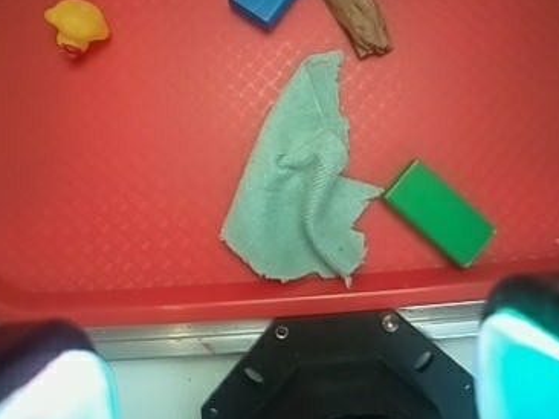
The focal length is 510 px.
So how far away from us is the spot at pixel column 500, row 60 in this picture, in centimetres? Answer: 30
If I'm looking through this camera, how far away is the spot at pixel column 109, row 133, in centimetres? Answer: 31
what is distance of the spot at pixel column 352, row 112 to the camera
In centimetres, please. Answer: 30
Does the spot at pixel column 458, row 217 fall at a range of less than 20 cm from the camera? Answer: no
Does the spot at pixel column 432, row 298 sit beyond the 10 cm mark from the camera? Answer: yes
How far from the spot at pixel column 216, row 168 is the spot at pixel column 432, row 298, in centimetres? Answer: 15
